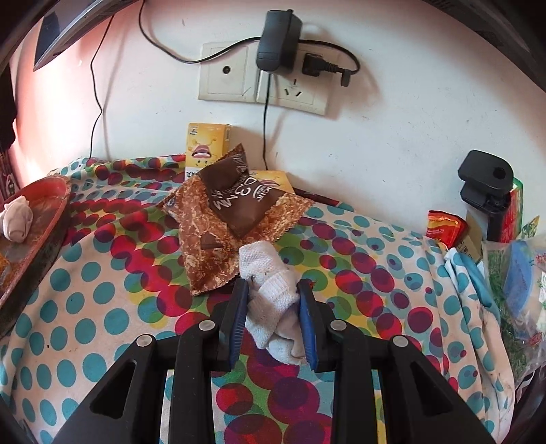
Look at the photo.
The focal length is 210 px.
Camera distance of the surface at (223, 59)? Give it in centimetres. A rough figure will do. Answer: Roughly 19 centimetres.
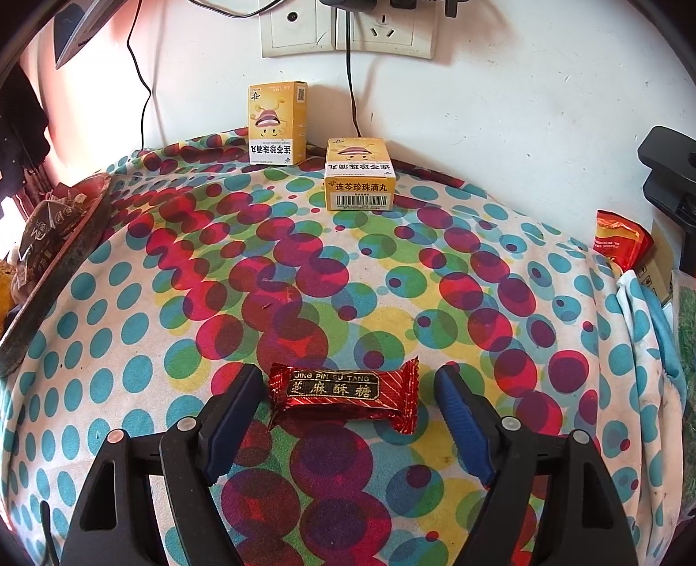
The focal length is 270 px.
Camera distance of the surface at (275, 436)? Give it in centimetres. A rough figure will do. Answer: Roughly 10 centimetres.
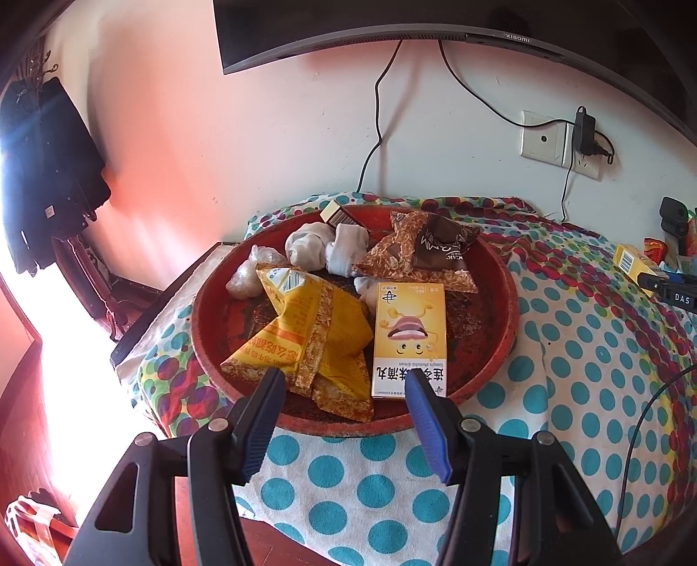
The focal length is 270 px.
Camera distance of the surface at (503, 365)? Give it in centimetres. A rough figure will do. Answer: Roughly 19 centimetres.
